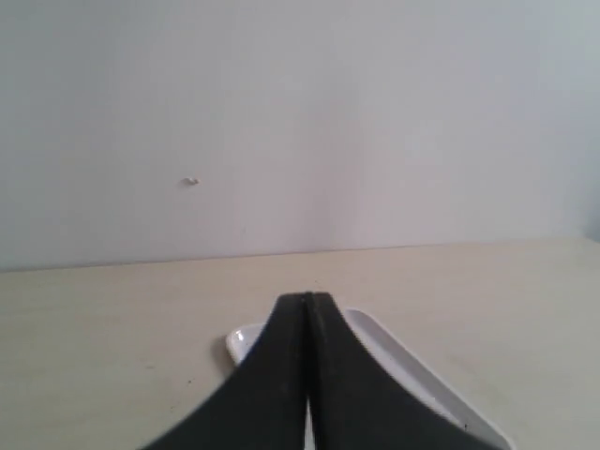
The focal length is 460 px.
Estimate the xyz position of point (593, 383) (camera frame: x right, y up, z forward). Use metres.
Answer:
(0.332, -0.202, 0.522)

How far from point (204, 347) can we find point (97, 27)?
38.6 centimetres

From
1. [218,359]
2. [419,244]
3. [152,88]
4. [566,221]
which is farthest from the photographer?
[566,221]

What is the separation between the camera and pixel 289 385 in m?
0.075

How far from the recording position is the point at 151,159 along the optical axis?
2.041 ft

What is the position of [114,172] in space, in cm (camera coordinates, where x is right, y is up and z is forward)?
(-24.2, 4.1, 61.2)

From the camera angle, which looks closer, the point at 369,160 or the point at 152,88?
the point at 152,88

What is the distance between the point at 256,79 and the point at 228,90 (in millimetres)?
42

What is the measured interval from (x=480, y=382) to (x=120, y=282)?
0.455m

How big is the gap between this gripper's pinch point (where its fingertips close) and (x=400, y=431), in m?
0.060

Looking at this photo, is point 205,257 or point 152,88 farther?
point 205,257

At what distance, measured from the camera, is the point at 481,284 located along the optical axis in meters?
0.728

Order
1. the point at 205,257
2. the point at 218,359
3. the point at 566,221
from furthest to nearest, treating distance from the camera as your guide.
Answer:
1. the point at 566,221
2. the point at 205,257
3. the point at 218,359

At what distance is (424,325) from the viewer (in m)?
0.597

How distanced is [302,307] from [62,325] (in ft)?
1.636

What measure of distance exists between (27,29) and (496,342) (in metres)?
0.661

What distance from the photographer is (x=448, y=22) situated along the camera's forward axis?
70.0 centimetres

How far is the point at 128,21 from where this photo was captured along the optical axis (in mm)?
551

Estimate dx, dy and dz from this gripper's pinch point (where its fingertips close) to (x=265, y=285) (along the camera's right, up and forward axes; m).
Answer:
(-0.047, -0.083, 0.530)

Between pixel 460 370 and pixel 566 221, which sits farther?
pixel 566 221

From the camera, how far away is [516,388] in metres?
0.500

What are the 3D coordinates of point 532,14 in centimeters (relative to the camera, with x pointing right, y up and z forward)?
(37.5, 30.3, 74.5)

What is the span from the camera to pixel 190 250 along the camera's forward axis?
696mm

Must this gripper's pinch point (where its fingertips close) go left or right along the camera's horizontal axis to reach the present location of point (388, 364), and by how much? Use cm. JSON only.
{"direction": "right", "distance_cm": 9.9}

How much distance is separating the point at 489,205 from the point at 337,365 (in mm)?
871

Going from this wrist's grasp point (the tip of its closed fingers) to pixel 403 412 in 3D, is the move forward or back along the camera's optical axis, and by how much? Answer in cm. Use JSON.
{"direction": "back", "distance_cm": 5.3}

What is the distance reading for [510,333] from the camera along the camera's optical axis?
0.603 meters
